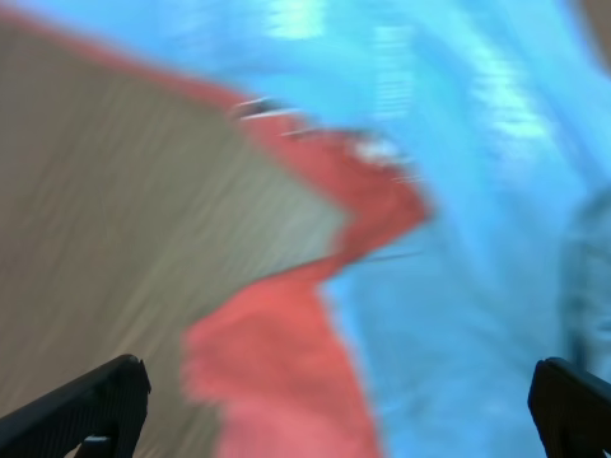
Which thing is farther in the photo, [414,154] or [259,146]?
[259,146]

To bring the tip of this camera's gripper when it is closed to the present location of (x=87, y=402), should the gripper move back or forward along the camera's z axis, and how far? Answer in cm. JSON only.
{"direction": "back", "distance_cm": 1.8}

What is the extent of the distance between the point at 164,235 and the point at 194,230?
0.021 meters

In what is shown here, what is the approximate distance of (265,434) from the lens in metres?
0.256

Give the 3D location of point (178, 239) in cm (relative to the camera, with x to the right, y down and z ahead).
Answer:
(-8.1, 0.7, 27.6)

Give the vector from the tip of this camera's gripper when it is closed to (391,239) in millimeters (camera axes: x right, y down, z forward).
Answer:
(43, -28, 145)

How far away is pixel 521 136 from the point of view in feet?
0.729

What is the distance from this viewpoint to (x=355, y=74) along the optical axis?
0.816 ft

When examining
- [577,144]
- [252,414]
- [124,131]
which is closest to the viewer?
[577,144]

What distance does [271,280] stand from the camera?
256 mm

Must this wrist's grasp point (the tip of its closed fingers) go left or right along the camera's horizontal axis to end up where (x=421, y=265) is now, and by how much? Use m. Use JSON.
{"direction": "right", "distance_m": 0.060}

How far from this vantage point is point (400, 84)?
0.792 feet

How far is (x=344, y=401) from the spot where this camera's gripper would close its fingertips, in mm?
165

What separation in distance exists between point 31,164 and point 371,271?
25.3cm

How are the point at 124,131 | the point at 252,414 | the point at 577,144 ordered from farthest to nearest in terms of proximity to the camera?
the point at 124,131 > the point at 252,414 > the point at 577,144

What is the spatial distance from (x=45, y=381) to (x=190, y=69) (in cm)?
23.5

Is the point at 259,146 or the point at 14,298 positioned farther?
the point at 14,298

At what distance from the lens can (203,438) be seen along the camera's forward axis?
10.49 inches

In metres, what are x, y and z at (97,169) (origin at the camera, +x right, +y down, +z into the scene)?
(-0.142, -0.041, 0.294)

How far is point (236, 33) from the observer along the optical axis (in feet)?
0.887

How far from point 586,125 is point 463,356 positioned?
144 mm

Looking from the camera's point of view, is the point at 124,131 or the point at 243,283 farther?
the point at 124,131

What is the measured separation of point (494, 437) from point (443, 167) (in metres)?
0.154

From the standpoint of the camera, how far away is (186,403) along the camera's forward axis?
0.270 meters

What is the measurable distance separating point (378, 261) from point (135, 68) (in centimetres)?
21.0

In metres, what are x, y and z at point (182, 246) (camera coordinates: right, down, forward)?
(-0.079, 0.011, 0.275)

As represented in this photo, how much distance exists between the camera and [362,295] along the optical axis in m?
0.243
